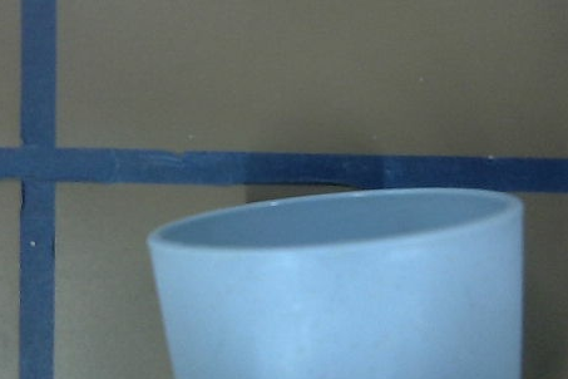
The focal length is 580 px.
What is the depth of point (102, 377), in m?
0.172
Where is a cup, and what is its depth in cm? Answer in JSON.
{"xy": [344, 326], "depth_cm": 10.1}
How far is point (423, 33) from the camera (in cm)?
16.9
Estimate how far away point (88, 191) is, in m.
0.170
